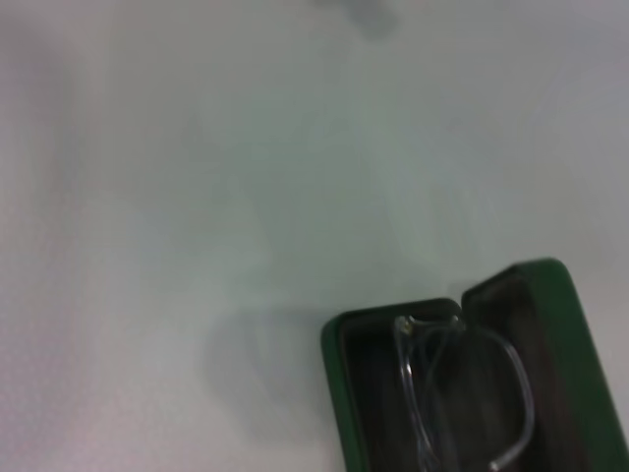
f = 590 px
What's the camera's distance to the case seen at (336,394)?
24.6cm.
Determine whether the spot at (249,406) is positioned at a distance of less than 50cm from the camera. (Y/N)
Y
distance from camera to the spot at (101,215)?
I'd estimate 23.9cm.
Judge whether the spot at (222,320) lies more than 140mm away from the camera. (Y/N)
Y
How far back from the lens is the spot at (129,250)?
Somewhere near 24.0cm.
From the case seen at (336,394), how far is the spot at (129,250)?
~10.3cm
